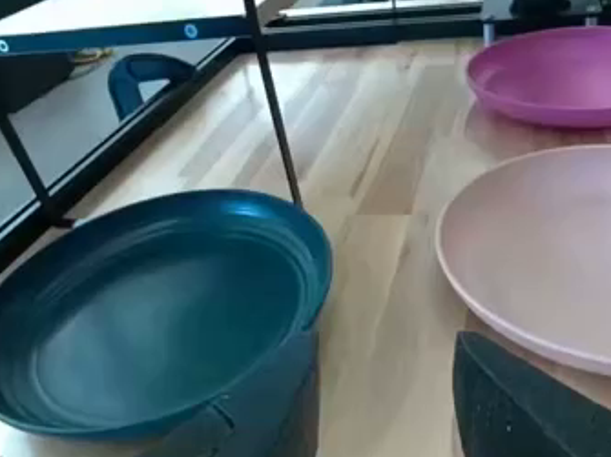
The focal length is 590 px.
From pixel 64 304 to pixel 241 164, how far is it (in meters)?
0.20

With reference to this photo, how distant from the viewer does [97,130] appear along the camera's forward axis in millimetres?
3041

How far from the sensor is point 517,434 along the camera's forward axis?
7.4cm

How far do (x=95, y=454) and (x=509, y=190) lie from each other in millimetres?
286

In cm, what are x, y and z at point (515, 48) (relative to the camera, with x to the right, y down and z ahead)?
(20.7, -17.7, 57.4)

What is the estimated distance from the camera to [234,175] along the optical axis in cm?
49.4

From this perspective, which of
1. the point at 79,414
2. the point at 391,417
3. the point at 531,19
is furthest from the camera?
the point at 531,19

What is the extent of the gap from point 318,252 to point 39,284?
171 mm

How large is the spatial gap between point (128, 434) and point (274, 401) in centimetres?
20.4

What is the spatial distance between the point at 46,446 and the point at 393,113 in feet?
1.29

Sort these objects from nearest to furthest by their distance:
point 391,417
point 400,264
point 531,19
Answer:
point 391,417, point 400,264, point 531,19

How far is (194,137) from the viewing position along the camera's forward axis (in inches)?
22.81

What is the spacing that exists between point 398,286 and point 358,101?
0.29 metres

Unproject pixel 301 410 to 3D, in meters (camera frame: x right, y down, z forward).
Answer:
(0.000, 0.025, 0.079)

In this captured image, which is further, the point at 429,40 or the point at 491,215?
the point at 429,40

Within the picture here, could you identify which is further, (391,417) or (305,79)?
(305,79)

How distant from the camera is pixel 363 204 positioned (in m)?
0.42

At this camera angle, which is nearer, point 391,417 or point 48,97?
point 391,417

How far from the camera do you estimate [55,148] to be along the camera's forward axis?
2955 millimetres

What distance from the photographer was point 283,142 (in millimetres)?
366

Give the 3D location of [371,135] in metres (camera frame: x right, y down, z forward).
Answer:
(0.058, -0.080, 0.513)

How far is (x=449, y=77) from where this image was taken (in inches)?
23.43

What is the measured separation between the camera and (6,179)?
9.015 ft
